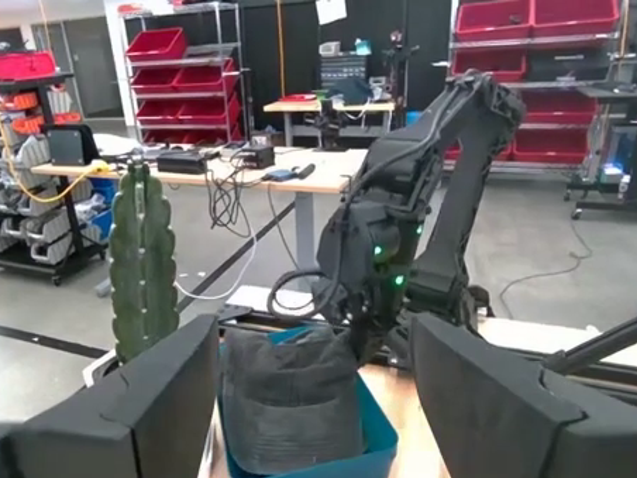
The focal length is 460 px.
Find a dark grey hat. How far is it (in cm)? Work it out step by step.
Location: (289, 381)
Endpoints: (223, 405), (355, 394)
Apparent span = √((355 - 223)² + (405 - 394)²) = 132 px
Real span ≈ 15.9 cm
Distance = focal length × real span / apparent span = 460 × 15.9 / 132 = 55.4 cm
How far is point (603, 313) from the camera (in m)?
2.39
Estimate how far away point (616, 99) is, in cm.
345.2
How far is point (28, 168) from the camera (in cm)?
275.5
